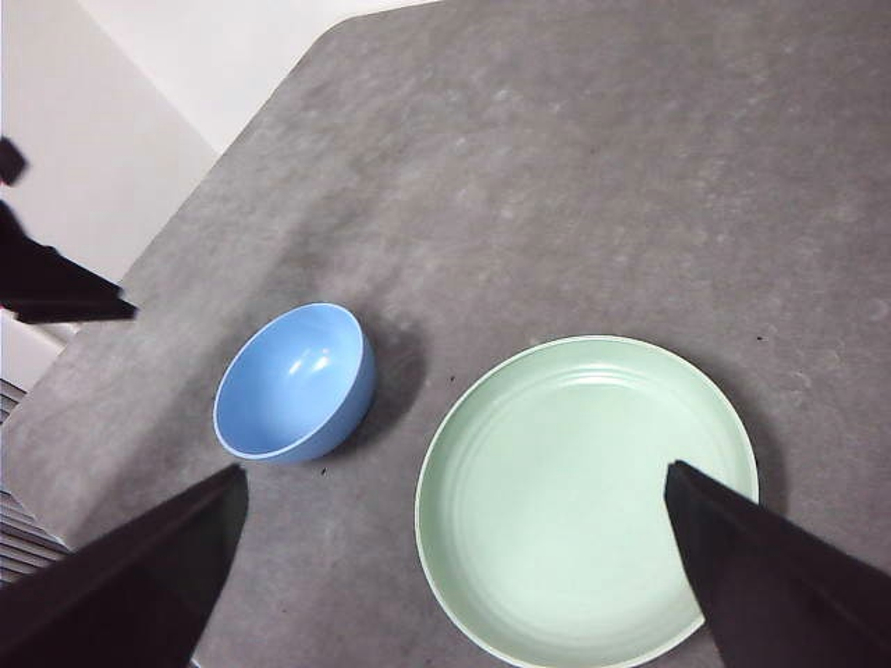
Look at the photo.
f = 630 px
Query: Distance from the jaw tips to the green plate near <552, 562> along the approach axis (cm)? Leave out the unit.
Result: 18.3
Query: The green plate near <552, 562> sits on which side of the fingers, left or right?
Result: right
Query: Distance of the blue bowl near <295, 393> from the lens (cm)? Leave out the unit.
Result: 53.1
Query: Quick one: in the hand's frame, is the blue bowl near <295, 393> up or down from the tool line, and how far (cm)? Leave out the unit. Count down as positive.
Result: 16.8
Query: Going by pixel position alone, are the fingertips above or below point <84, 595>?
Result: above
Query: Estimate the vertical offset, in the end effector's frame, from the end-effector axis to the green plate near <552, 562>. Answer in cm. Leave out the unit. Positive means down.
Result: 18.1
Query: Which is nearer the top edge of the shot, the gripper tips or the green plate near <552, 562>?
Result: the gripper tips
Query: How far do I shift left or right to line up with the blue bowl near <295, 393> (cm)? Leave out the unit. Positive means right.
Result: -13.6
